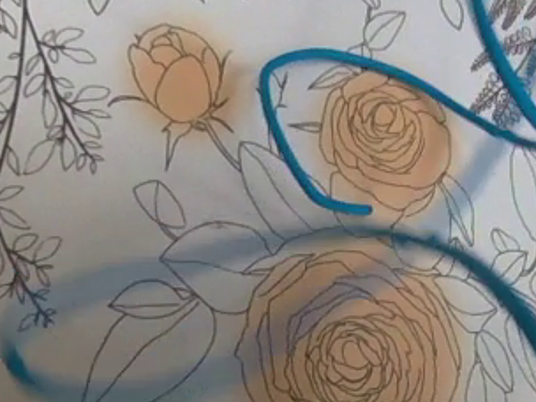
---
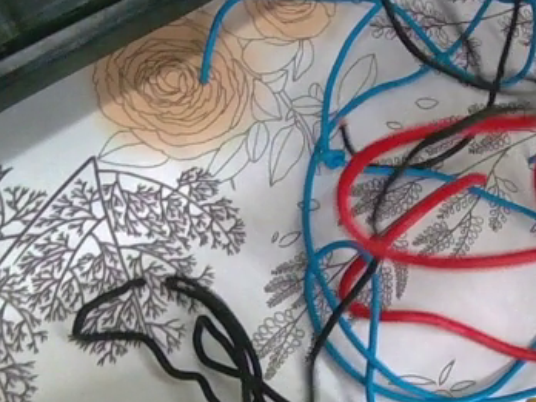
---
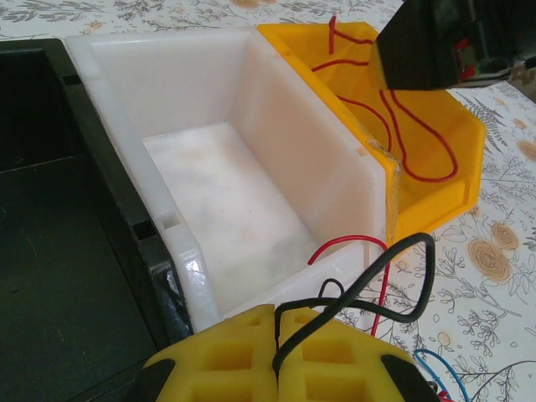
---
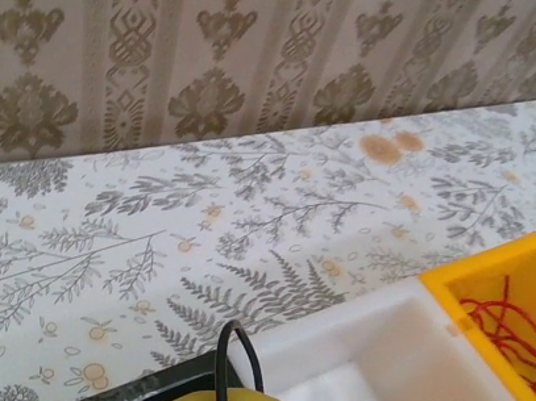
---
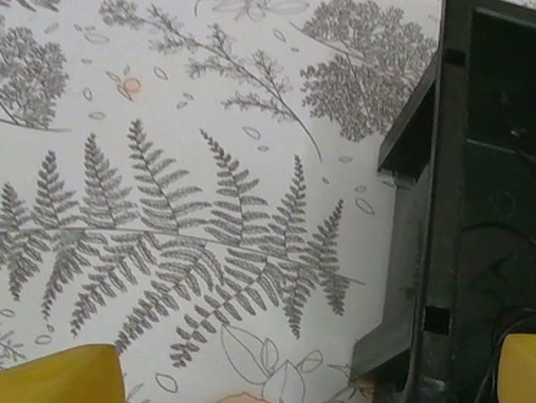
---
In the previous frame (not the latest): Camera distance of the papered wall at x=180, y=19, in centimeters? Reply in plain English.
The depth is 36.5 cm.

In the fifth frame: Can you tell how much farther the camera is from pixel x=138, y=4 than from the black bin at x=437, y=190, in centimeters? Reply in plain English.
Roughly 11.5 cm farther from the camera.

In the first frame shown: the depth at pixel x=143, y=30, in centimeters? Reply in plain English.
Depth: 12.3 cm.

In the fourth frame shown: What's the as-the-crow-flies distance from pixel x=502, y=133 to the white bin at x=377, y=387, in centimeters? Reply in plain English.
approx 37.7 cm

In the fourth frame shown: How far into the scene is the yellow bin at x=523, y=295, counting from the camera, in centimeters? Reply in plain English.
36.1 cm from the camera.

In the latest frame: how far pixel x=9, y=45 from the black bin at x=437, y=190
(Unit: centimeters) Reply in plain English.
Just about 20.5 cm.

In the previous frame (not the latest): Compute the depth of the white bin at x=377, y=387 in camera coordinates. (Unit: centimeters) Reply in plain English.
31.5 cm.

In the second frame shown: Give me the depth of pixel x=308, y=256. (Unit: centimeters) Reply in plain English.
Close to 14.5 cm.

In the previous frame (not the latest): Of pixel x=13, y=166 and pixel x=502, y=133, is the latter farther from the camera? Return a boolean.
True

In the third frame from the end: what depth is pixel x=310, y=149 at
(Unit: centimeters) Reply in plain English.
20.5 cm.

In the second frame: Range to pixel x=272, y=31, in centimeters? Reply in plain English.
That's 16.4 cm.

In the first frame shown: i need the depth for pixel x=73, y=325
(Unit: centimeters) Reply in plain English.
Roughly 10.2 cm.

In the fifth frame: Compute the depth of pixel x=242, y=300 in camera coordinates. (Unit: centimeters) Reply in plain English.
22.0 cm from the camera.

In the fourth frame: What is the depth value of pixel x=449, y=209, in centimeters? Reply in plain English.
Close to 46.8 cm.

